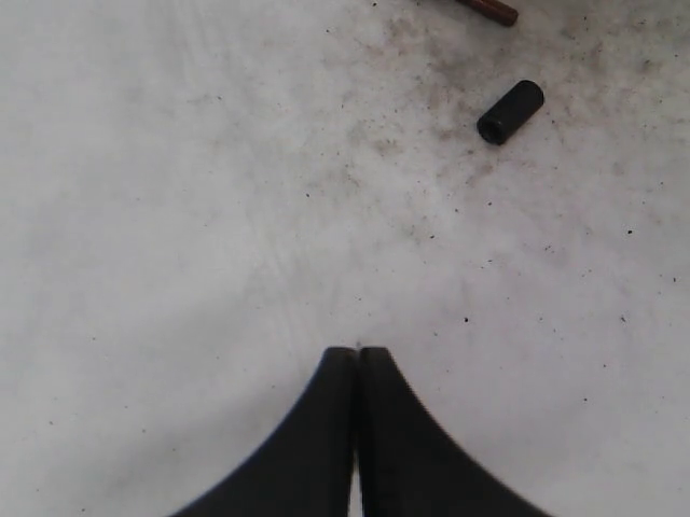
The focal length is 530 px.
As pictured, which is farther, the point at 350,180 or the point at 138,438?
the point at 350,180

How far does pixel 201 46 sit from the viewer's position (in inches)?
10.51

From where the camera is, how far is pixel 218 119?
25.7cm

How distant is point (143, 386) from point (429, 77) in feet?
0.668

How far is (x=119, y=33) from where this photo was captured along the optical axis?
26.2cm

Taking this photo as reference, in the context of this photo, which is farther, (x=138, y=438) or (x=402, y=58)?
(x=402, y=58)

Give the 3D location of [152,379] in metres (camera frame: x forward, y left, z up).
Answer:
(0.218, 0.079, -0.059)

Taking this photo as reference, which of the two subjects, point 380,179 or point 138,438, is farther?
point 380,179

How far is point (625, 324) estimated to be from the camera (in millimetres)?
258

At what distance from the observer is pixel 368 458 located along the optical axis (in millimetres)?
91

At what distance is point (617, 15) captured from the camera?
0.317 m

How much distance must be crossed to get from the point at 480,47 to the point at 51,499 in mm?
289

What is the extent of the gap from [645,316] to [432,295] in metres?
0.106

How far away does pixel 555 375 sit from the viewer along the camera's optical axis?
245 millimetres

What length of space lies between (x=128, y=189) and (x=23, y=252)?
0.162 feet

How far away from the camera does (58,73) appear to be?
0.251 m

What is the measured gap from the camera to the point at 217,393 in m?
0.220

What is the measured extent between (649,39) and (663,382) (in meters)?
0.197

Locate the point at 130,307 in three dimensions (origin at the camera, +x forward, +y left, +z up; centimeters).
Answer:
(22.5, 9.0, -3.0)

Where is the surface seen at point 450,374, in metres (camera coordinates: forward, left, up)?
(0.237, -0.046, -0.062)

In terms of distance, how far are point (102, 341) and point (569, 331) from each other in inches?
8.16
